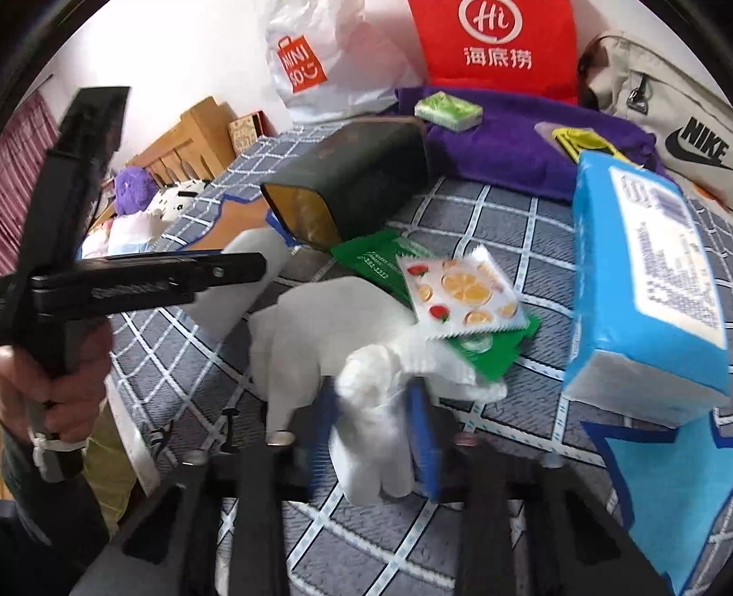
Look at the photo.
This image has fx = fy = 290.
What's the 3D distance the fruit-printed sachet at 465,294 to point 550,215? 12 cm
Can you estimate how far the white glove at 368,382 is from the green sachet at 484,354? 5 cm
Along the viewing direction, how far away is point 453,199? 22 cm
